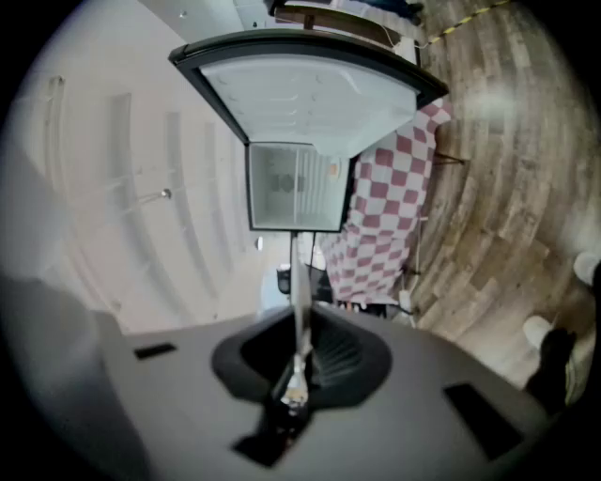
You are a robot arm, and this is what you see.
In the real scene, the surface at column 283, row 116 and the surface at column 194, row 296 are separated by four hundred eighteen centimetres, point to point.
The range from the camera to the surface at column 211, row 267 is three hundred fifty-nine centimetres.
Measured from the camera, the surface at column 306, row 227 is sixty-six centimetres away.
With the surface at column 272, row 165 set to zero depth, the surface at column 194, row 296 sits at two hundred twenty-one centimetres.
Between the surface at column 198, row 120 and the surface at column 211, row 300, the one that comes first in depth is the surface at column 198, row 120.
The depth of the surface at column 283, row 116 is thirty centimetres.
The direct distance between the surface at column 198, row 120 and the surface at column 211, row 267 works out to three hundred sixty centimetres.
